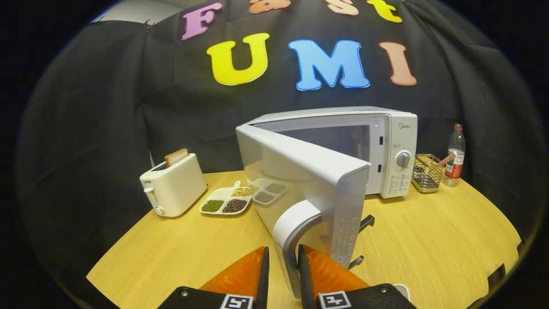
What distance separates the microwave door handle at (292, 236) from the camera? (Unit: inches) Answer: 4.3 in.
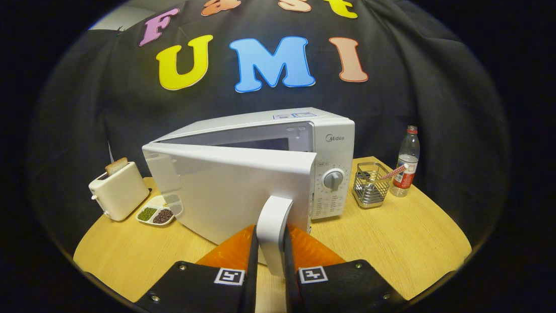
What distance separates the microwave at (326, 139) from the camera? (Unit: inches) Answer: 9.7 in.
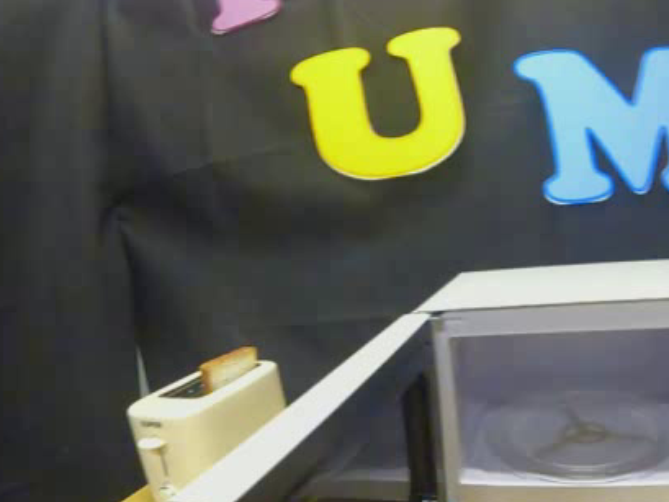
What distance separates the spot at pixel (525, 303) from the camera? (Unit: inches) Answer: 16.9 in.
